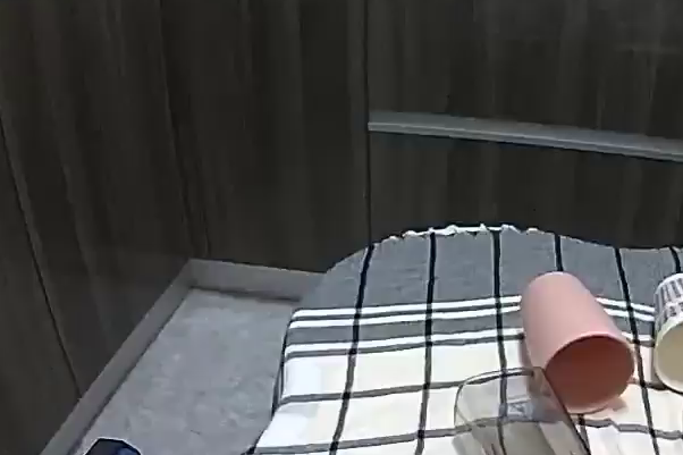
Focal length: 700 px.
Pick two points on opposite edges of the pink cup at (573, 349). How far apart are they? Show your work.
Actual size: about 11.9 cm
Opposite edges: (526, 287), (615, 405)
Size in pixels = sqrt((615 - 526)^2 + (405 - 287)^2) = 148 px
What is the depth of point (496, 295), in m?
0.65
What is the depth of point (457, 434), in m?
0.49
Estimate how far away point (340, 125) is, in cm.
120.3
